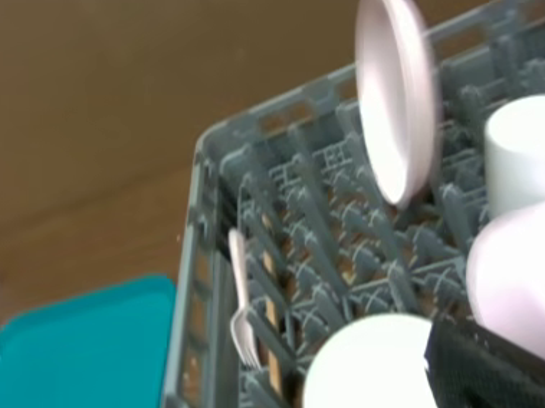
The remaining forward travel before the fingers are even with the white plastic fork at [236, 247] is 13 inches.
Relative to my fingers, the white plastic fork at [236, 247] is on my right.
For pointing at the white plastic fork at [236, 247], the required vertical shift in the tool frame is down.
